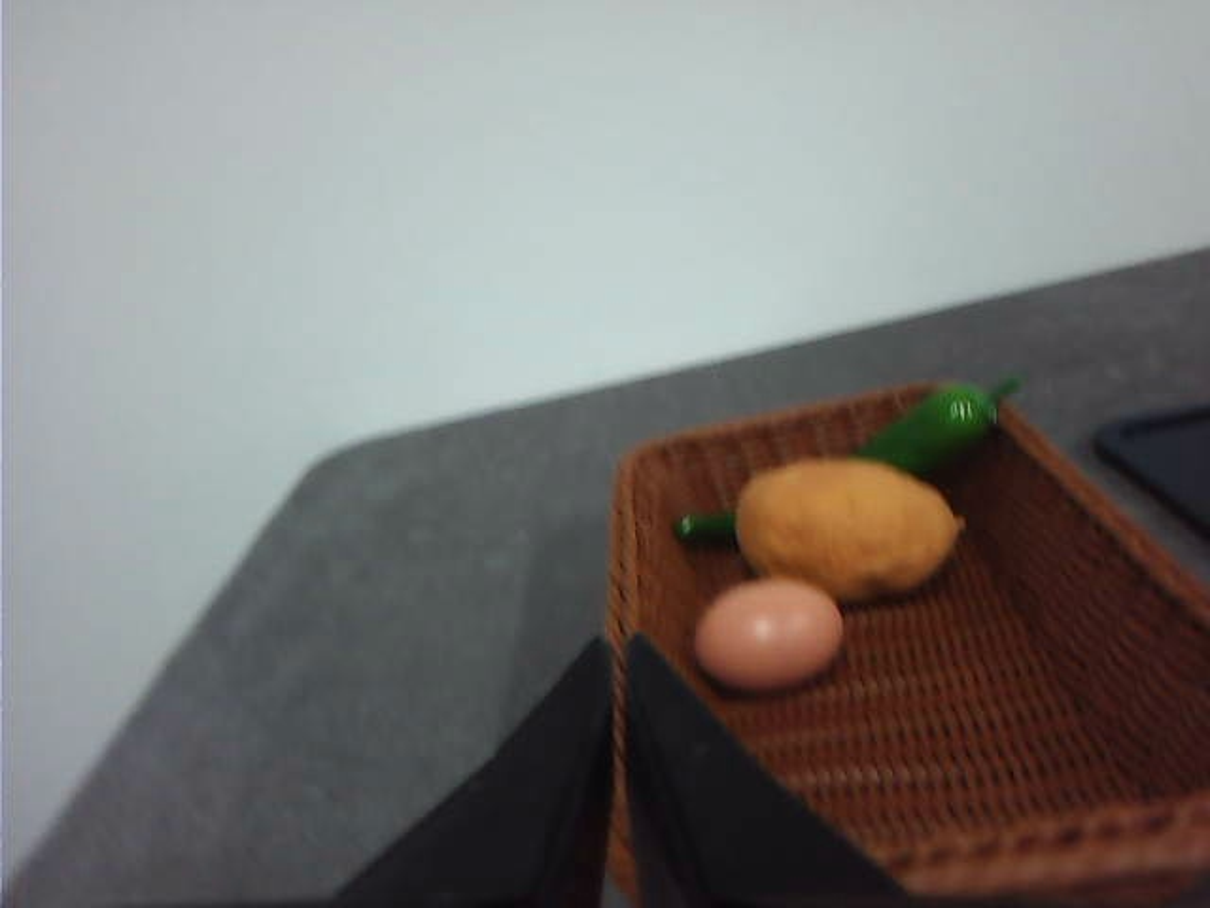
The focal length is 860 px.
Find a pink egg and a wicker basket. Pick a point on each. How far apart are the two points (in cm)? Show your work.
Pink egg: at (770, 634), depth ≈ 33.1 cm
Wicker basket: at (1059, 606), depth ≈ 33.3 cm
Offset across the image ≈ 11.2 cm
Depth offset = 33.3 - 33.1 = 0.2 cm
Straight-line distance = √(offset across the image² + depth offset²) = √(11.2² + 0.2²) = 11.2 cm
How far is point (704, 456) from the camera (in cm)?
47.3
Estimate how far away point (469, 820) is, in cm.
7.8
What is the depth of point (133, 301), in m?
0.708
